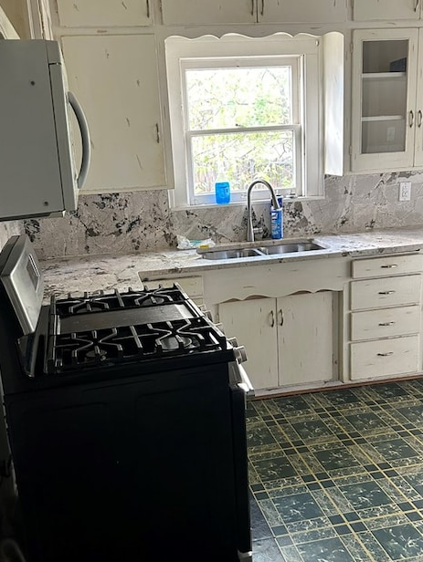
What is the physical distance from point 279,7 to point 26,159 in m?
2.34

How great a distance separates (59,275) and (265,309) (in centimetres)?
115

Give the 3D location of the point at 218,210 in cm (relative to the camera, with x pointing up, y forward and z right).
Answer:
(45, 372, 5)

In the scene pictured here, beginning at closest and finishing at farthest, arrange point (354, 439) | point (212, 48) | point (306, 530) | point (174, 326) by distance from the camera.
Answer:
point (174, 326) < point (306, 530) < point (354, 439) < point (212, 48)

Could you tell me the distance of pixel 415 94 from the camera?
11.5 feet

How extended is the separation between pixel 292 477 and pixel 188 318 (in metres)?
1.17

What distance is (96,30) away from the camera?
9.90 ft

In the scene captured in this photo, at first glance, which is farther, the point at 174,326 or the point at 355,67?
the point at 355,67

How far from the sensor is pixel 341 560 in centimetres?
212

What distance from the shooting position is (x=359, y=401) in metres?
3.39

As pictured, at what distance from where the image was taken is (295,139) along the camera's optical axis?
3.85 m

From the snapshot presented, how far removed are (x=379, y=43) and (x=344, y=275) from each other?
54.0 inches

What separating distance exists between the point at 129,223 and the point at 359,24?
177 centimetres

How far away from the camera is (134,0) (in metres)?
3.03

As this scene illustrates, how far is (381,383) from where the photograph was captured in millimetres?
3621

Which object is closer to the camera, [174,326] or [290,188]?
[174,326]

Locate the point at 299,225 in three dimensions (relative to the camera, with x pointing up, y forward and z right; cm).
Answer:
(37, 386, 58)

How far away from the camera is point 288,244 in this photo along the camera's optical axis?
373 cm

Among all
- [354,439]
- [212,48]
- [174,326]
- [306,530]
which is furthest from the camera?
[212,48]

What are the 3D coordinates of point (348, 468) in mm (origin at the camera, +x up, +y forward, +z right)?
(-880, 2718, 642)

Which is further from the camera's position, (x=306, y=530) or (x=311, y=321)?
(x=311, y=321)

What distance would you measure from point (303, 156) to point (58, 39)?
1690 mm

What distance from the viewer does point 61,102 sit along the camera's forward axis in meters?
1.36
